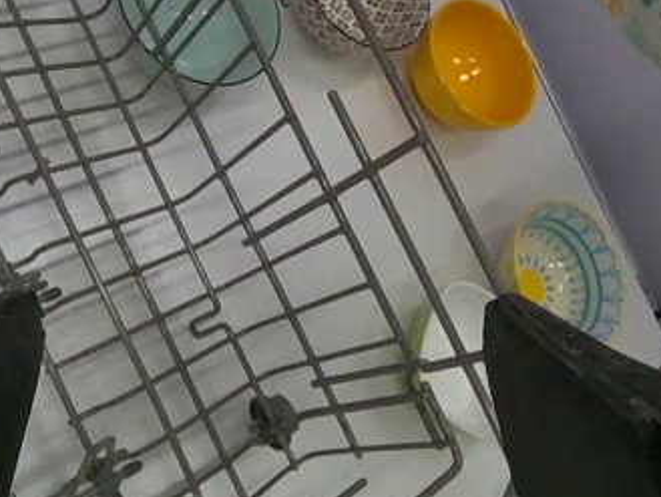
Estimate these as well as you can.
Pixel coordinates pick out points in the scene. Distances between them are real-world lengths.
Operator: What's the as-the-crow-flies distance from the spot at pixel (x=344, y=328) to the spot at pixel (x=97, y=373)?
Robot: 18.2 cm
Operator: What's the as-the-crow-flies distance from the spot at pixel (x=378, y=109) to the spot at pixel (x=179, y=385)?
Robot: Around 27.7 cm.
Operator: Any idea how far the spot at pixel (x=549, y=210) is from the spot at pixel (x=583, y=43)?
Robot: 21.5 cm or so.
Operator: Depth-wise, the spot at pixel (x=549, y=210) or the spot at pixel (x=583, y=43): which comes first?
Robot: Closer: the spot at pixel (x=549, y=210)
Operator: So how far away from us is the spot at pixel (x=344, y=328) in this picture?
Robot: Approximately 55.3 cm.
